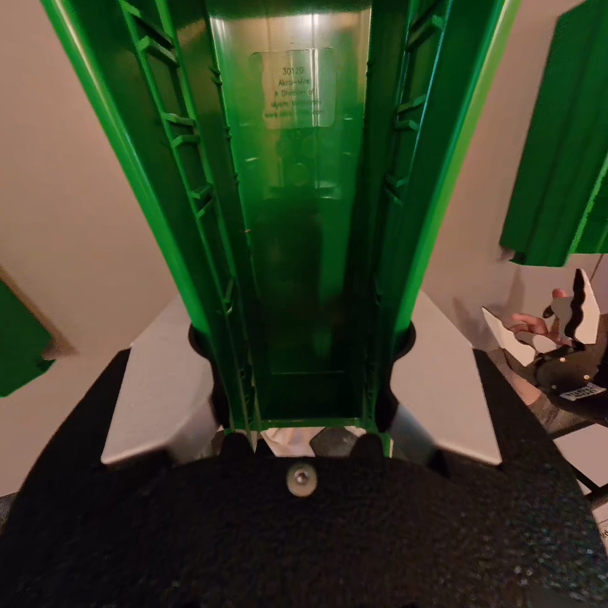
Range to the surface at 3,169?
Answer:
9.3 in
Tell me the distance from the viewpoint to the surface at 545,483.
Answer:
2.1 in
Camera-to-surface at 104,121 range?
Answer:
2.4 in
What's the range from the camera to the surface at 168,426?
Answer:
2.5 in
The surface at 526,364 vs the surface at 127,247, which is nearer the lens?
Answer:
the surface at 127,247
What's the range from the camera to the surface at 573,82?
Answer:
11.3 in
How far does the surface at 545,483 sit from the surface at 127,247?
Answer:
14.1 in
